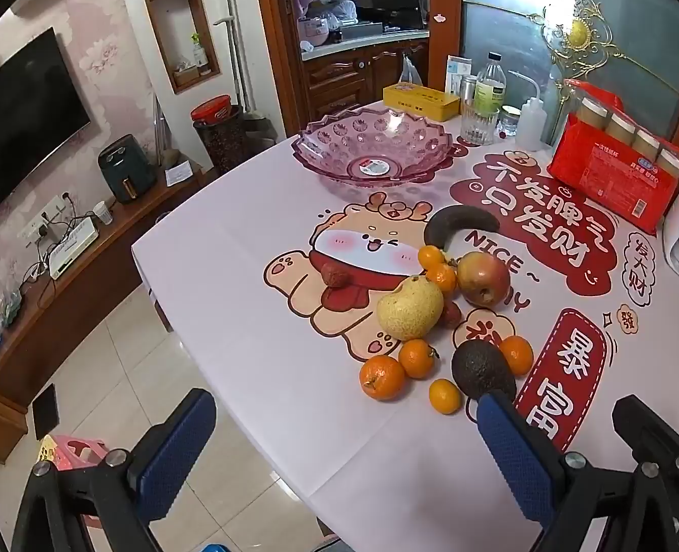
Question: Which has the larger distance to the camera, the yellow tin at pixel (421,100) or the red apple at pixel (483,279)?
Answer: My answer is the yellow tin.

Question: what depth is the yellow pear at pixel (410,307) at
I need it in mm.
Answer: That's 298 millimeters.

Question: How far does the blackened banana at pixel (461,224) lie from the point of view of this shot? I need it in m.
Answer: Roughly 0.430 meters.

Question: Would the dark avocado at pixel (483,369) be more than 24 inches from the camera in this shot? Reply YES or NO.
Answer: NO

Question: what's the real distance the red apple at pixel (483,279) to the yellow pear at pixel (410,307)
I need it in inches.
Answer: Straight line: 3.8 inches.

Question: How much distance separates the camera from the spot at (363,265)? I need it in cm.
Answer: I'd say 41.3 centimeters.

